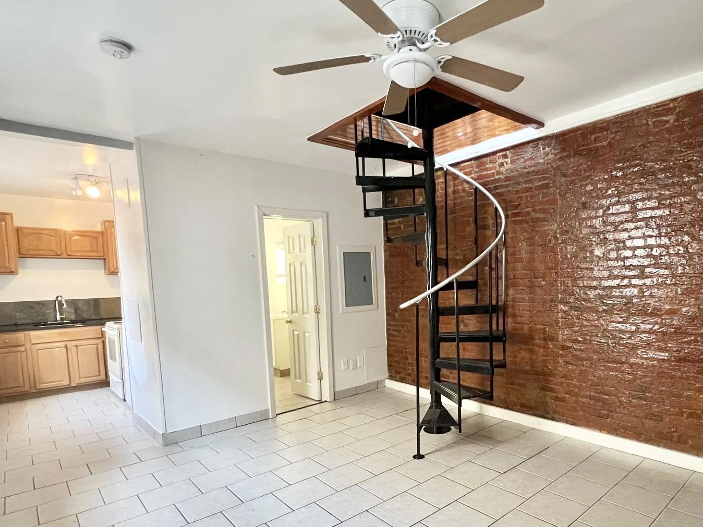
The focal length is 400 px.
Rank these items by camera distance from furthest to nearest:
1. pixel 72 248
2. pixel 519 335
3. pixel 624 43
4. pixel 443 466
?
pixel 72 248, pixel 519 335, pixel 443 466, pixel 624 43

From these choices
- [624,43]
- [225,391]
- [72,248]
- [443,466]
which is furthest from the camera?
[72,248]

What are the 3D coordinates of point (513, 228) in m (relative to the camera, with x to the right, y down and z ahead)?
(1.57, -0.32, 3.63)

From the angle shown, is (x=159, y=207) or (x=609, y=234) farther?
(x=159, y=207)

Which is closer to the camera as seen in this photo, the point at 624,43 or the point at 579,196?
the point at 624,43

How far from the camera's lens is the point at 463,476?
2.63m

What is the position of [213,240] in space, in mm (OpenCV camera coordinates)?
(-1268, -179, 4243)

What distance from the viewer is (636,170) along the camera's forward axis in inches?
109

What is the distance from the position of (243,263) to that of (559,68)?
3284 mm

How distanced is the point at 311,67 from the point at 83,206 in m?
6.20

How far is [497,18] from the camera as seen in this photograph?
1646 mm

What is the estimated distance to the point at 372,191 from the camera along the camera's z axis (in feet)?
11.8

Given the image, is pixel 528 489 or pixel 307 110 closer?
pixel 528 489

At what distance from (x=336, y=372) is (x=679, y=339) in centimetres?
361

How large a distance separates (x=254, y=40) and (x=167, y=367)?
285cm

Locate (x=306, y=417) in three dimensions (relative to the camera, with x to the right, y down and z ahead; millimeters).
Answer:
(-451, 1716, 4335)

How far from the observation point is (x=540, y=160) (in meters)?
3.47

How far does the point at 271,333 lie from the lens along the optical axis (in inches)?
180

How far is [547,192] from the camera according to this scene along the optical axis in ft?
11.1

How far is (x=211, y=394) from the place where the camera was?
4075 mm

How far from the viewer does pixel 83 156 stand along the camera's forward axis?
4.63 meters

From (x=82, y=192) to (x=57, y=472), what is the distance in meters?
3.47

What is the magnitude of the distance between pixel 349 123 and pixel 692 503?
12.1 feet
